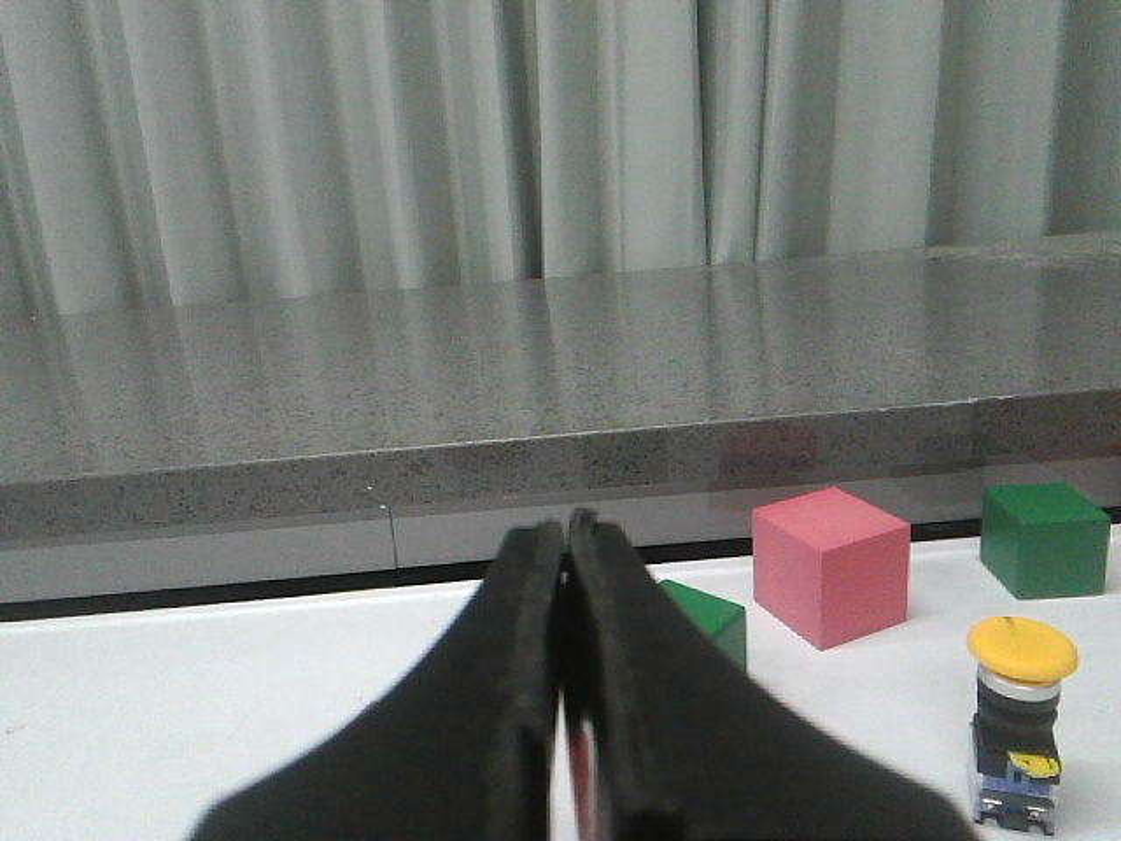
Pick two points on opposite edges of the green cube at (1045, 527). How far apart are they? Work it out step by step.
Real size: about 6.7 cm
Edges: (1045, 484), (1045, 596)
Size in pixels = 596 - 484 = 112 px
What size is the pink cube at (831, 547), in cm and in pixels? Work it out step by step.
Real size: about 9.2 cm
Edges: (831, 487), (831, 645)
Size in pixels = 645 - 487 = 158 px
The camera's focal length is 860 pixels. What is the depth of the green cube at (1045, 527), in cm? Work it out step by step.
Depth = focal length * real size / size in pixels = 860 * 6.7 / 112 = 51.4 cm
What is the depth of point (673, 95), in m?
1.104
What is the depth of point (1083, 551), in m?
0.484
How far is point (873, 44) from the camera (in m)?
1.127
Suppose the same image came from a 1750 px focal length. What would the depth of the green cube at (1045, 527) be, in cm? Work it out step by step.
Depth = focal length * real size / size in pixels = 1750 * 6.7 / 112 = 104.7 cm
